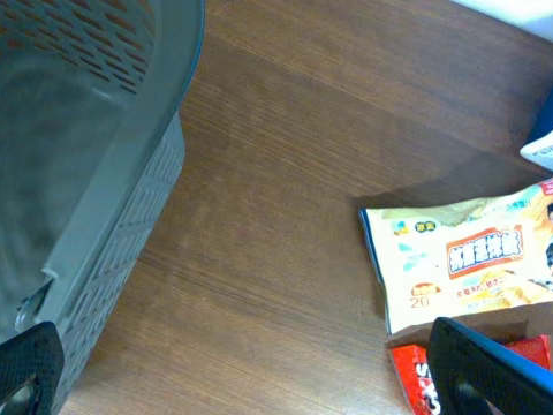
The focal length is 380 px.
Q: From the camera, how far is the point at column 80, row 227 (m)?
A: Roughly 0.134 m.
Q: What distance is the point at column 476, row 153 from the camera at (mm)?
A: Around 444 mm.
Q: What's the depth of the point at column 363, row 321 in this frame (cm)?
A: It's roughly 42.5 cm from the lens.
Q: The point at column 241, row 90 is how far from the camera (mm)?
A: Approximately 427 mm.
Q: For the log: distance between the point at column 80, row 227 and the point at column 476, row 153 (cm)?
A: approx 43.7 cm
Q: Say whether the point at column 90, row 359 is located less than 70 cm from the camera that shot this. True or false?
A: true
